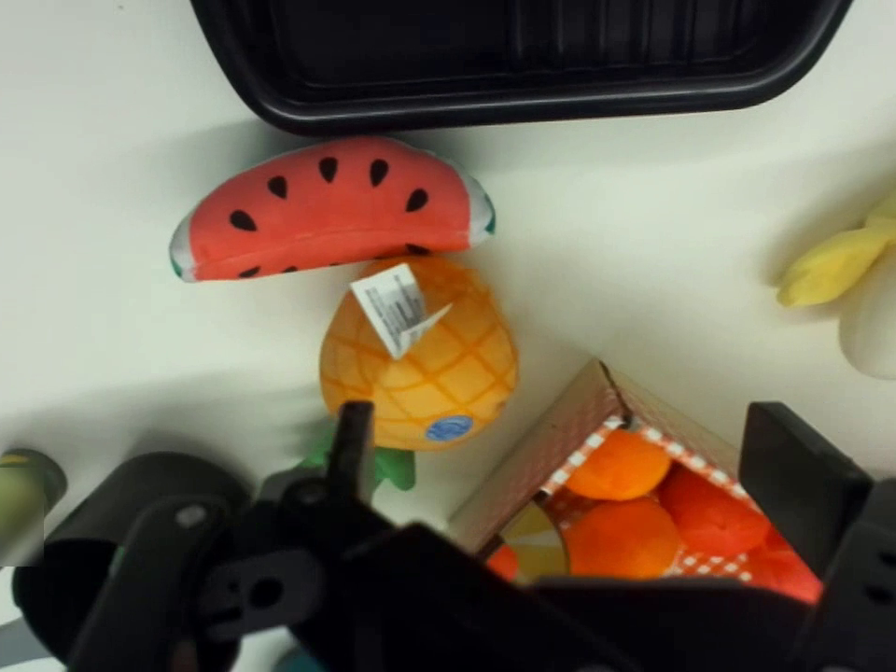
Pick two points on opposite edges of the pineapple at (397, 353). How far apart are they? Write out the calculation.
Physical span ≈ 8.5 cm
Edge pixels: (319, 353), (518, 353)
Span in the image = 518 − 319 = 199 px
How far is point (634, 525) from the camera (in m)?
0.323
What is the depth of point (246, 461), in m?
0.403
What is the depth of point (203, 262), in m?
0.279
